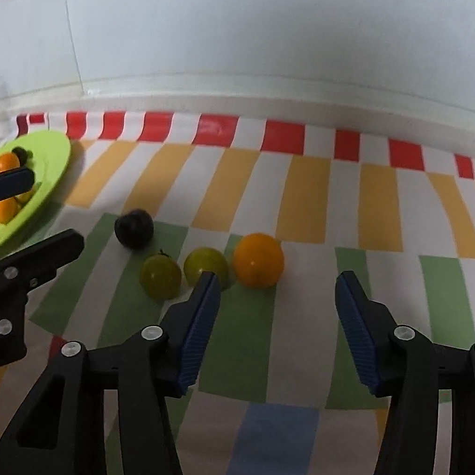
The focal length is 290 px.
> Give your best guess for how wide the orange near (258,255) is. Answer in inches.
Maybe 1.3 in.
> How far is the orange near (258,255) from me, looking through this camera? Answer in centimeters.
16.9 cm.
